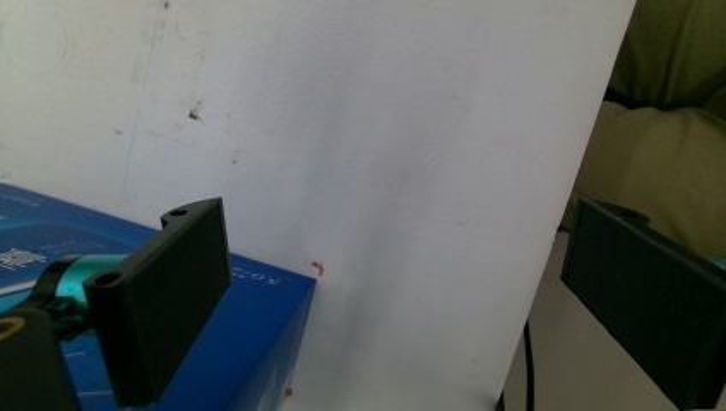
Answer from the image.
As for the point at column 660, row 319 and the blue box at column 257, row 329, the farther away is the blue box at column 257, row 329.
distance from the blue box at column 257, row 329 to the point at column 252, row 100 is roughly 15.2 centimetres
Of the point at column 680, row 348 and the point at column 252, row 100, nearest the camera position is the point at column 680, row 348.
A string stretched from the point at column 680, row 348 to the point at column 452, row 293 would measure 18.8 centimetres.
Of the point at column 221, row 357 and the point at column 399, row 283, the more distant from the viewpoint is the point at column 399, row 283.
